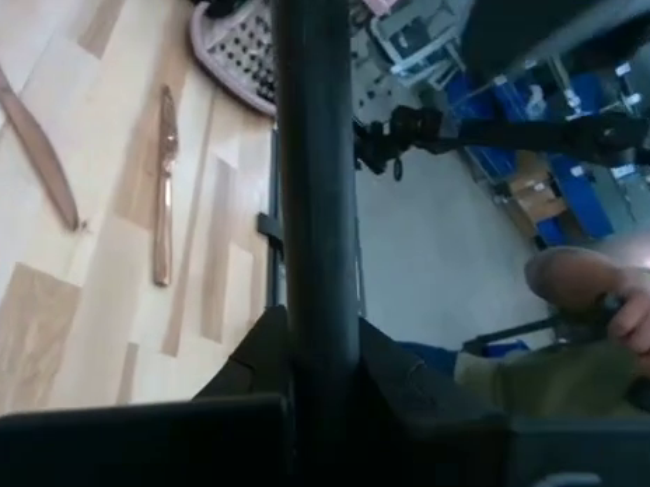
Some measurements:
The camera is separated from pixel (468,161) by 566.0 centimetres.
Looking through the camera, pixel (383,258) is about 291.4 centimetres away.
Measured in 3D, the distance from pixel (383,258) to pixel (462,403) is 287.2 centimetres.
